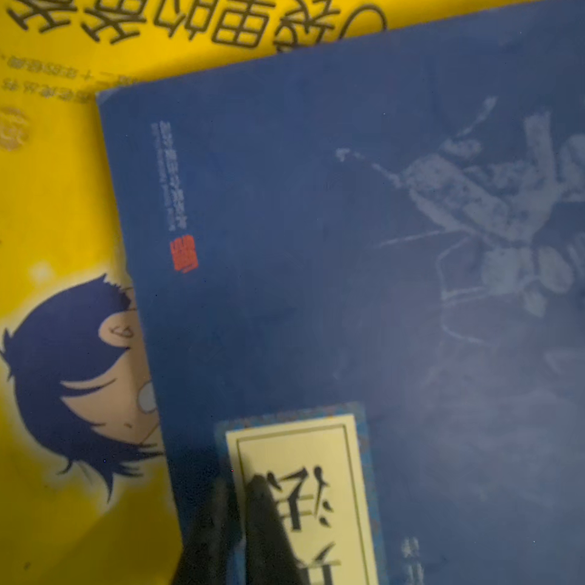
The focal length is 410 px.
If you pan a magnifier upward starting at the photo's bottom edge, which of the navy book at (412, 212) or the yellow label at (303, 454) does it pass over first?
A: the yellow label
B: the navy book
A
From the camera's view, does putting your hand on the right side of the yellow label at (303, 454) and pushing move the yellow label at (303, 454) toward the navy book at (412, 212)?
A: no
B: yes
A
If we want the yellow label at (303, 454) and the navy book at (412, 212) less likely to touch, which way should the yellow label at (303, 454) be nudged sideways in the picture, right or left?
A: right
B: left
B
